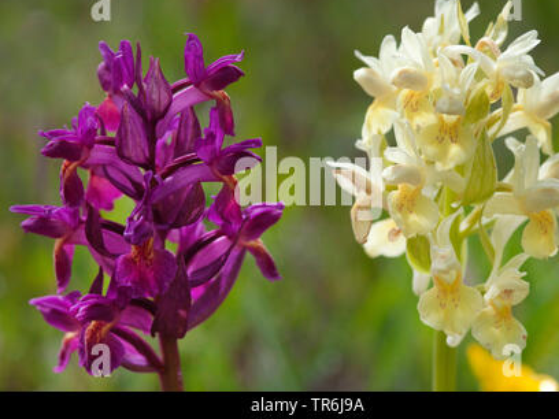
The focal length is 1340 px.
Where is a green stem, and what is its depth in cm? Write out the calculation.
Position in the image: (443, 364)
Opposite edges: (440, 332), (445, 390)
Apparent size = √((445 - 440)² + (390 - 332)²) = 58 px
True size ≈ 1.3 cm
Depth = focal length · true size / apparent size = 1340 · 1.3 / 58 = 30.0 cm
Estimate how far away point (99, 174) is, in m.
0.275
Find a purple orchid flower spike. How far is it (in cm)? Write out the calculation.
Position in the image: (159, 218)
Opposite edges: (123, 366), (189, 34)
Apparent size = √((189 - 123)² + (366 - 34)²) = 338 px
True size ≈ 6.7 cm
Depth = focal length · true size / apparent size = 1340 · 6.7 / 338 = 26.6 cm
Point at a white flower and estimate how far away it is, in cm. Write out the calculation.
Position in the image: (502, 296)
Opposite edges: (498, 358), (508, 217)
Apparent size = √((508 - 498)² + (358 - 217)²) = 141 px
True size ≈ 2.9 cm
Depth = focal length · true size / apparent size = 1340 · 2.9 / 141 = 27.6 cm
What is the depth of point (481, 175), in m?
0.275
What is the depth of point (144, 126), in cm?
26.5
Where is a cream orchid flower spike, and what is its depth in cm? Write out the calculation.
Position in the image: (462, 170)
Opposite edges: (437, 384), (448, 0)
Apparent size = √((448 - 437)² + (384 - 0)²) = 384 px
True size ≈ 7.9 cm
Depth = focal length · true size / apparent size = 1340 · 7.9 / 384 = 27.6 cm
